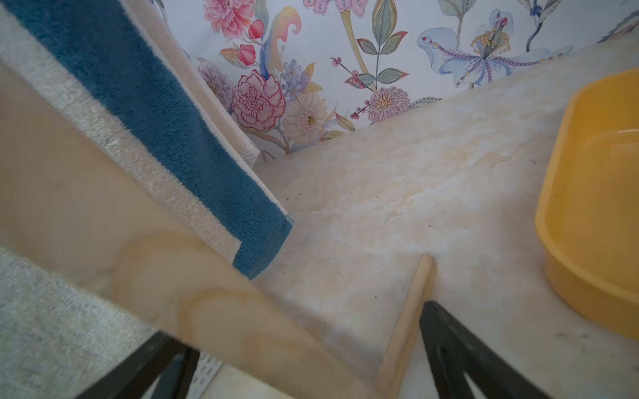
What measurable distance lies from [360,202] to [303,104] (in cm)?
28.2

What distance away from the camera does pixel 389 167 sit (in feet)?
1.28

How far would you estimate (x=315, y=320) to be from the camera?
10.31 inches

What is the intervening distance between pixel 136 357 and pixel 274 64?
0.52m

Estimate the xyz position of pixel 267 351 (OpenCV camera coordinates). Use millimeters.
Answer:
(-18, 59, 89)

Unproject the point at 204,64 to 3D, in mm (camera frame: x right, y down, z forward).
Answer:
(-249, -275, 518)

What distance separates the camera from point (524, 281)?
0.646 ft

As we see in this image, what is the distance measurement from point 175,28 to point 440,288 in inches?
25.60

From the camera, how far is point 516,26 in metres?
0.37

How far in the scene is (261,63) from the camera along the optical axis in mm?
490

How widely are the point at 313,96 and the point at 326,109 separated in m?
0.04

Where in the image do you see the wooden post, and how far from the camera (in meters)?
[155, 258], 0.060 meters

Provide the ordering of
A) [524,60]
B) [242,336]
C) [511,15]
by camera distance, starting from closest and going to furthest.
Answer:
[242,336] < [511,15] < [524,60]

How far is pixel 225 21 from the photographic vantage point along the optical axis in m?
0.45

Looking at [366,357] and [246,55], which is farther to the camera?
[246,55]

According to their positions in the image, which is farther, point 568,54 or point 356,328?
point 568,54

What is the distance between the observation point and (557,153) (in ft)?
0.64

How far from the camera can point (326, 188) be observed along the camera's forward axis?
43.3cm
